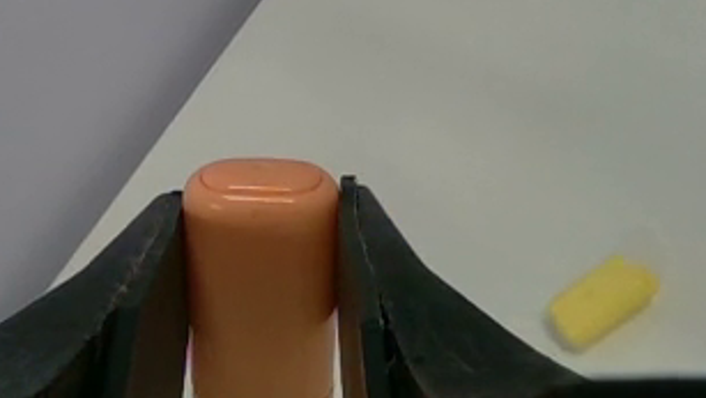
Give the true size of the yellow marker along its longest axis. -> approx. 45 mm
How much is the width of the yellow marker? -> approx. 24 mm
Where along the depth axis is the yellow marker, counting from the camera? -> approx. 371 mm
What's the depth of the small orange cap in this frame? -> approx. 131 mm
